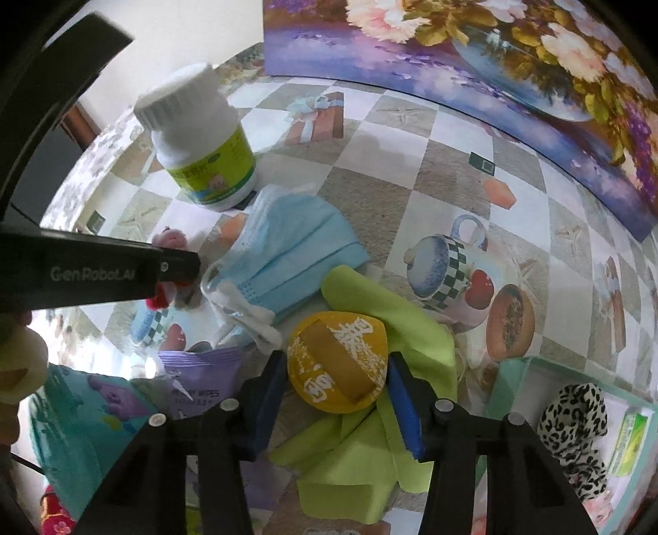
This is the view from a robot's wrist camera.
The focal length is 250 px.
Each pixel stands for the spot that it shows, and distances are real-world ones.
need distance point (373, 114) to point (450, 374)
~23.0 cm
I want the one farther from the camera, point (448, 284) or point (407, 478).
point (448, 284)
Distance of point (373, 114) from camera < 8 cm? Answer yes or no.
no
Point (322, 353) vs point (229, 437), which is nearer the lens?
point (229, 437)
Does the gap between the lens and point (439, 308) exceed 11 cm? Answer yes or no.
yes
Checking: how far is point (439, 308) from point (407, 478)?
~10.1 cm
